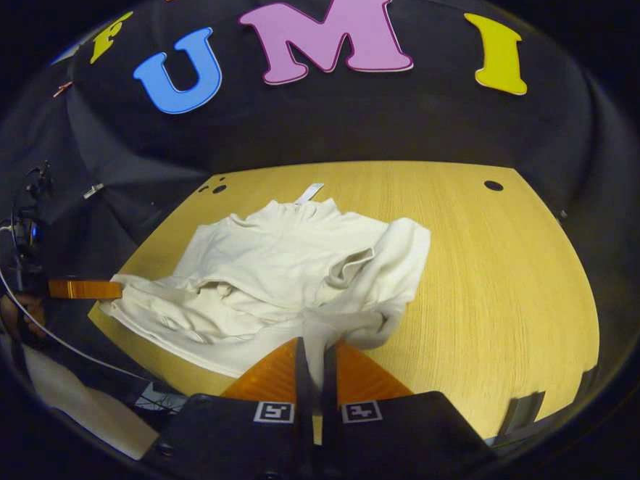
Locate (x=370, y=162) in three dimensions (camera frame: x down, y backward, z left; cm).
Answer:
(-27.9, -68.8, -15.9)

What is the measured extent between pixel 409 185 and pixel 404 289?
0.34 m

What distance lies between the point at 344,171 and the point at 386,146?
0.15 m

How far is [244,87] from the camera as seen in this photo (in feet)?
1.45

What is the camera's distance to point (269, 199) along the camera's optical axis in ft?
2.03

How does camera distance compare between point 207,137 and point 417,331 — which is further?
point 207,137

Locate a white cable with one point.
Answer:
(67, 345)

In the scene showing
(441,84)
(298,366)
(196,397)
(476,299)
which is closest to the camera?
(196,397)

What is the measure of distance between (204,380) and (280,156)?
69.2 cm

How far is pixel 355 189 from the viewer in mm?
577

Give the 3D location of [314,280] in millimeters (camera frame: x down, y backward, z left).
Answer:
(71, -353, 9)

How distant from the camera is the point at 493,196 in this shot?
17.93 inches

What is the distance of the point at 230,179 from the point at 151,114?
421mm

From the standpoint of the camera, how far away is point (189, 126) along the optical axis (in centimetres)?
55.3

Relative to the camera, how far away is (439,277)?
13.09 inches

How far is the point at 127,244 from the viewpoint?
765 millimetres

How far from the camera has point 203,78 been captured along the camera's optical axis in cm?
38.7

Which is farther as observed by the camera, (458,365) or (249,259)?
(249,259)

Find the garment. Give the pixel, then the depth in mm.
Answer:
[283,265], 400 mm
